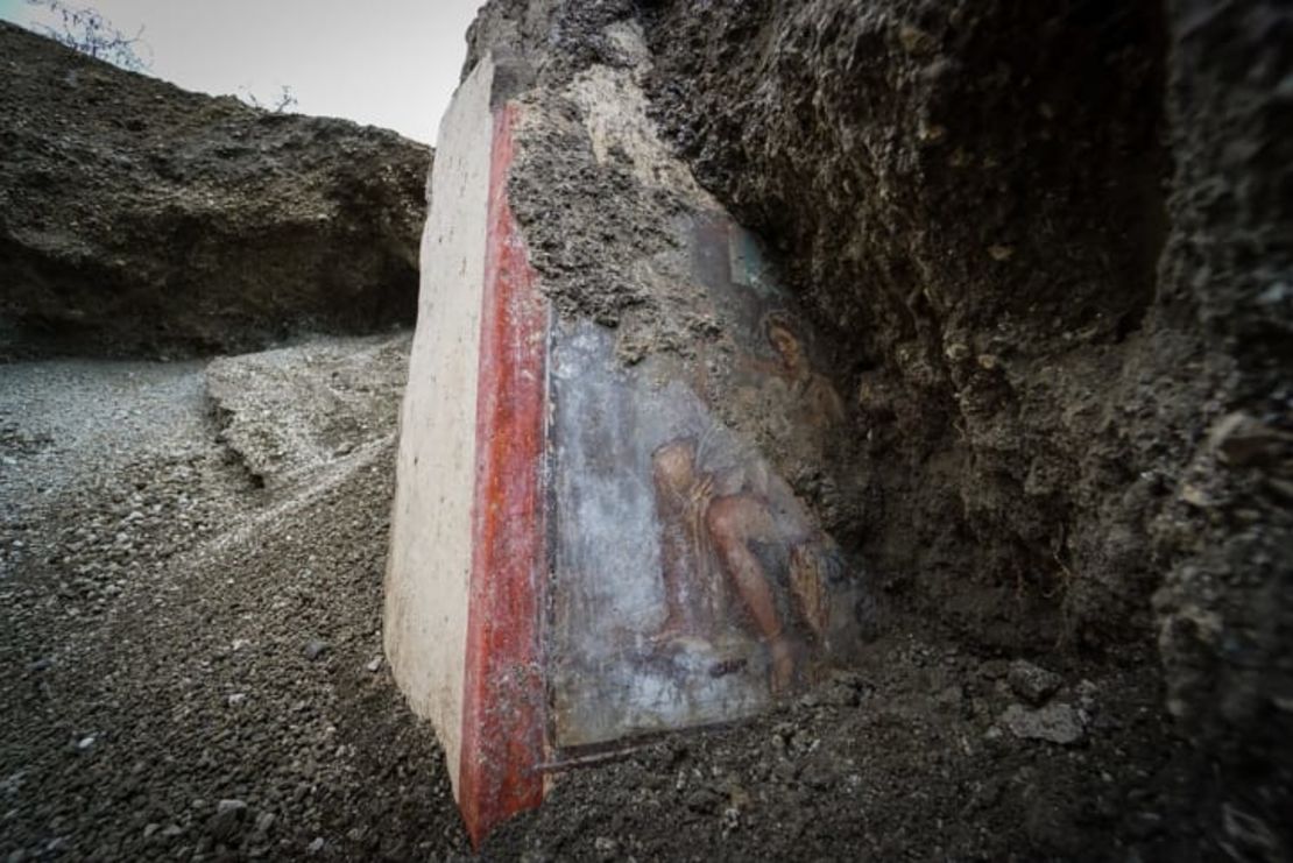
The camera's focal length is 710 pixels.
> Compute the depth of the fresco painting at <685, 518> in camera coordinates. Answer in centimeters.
91.4 cm.
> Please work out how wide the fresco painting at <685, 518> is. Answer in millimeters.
367 mm.
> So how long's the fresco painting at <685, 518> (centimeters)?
65.0 cm.
